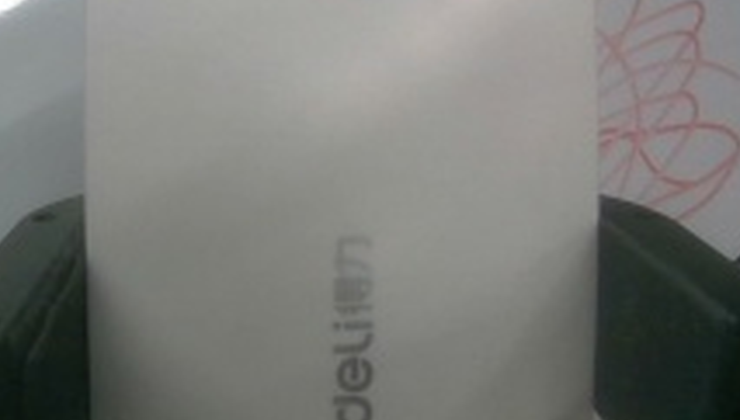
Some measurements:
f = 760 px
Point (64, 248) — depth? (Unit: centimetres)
8.2
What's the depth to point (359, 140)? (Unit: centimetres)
8.4
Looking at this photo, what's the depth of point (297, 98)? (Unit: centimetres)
8.3
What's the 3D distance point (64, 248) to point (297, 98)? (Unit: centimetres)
3.1
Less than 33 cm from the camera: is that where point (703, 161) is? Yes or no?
Yes
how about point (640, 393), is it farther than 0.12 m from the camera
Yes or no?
No
